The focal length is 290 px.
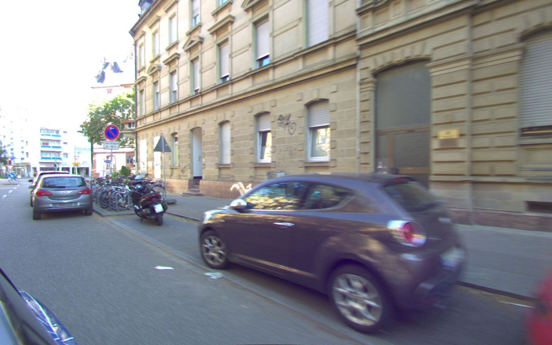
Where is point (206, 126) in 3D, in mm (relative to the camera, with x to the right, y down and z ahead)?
(-3409, -2309, 15062)

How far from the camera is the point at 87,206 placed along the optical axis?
1005 centimetres

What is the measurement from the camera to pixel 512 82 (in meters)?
5.93

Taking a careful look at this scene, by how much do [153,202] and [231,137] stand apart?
621 centimetres

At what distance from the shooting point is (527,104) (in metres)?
5.91

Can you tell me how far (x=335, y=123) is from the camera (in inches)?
360

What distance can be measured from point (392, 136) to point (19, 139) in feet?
308

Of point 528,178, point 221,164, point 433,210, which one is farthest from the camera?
point 221,164

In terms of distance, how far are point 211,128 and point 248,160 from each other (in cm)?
345

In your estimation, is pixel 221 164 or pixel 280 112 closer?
pixel 280 112

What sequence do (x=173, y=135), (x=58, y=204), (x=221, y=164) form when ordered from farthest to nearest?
(x=173, y=135)
(x=221, y=164)
(x=58, y=204)

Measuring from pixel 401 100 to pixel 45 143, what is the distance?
87.2 m

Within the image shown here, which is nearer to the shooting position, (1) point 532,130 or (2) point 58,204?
(1) point 532,130

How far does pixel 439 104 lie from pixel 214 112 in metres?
10.4

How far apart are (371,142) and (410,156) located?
1.07m

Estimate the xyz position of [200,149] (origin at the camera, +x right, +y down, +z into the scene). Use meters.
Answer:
(-4.24, -1.30, 17.13)

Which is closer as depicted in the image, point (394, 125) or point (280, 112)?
point (394, 125)

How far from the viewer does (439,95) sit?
22.4ft

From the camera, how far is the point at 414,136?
7.46 meters

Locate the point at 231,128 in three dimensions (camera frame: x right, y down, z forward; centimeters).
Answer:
(-186, -198, 1338)

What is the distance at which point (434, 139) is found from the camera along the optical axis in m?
7.09

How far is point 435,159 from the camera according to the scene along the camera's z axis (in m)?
6.93

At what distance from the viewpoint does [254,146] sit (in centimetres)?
1230
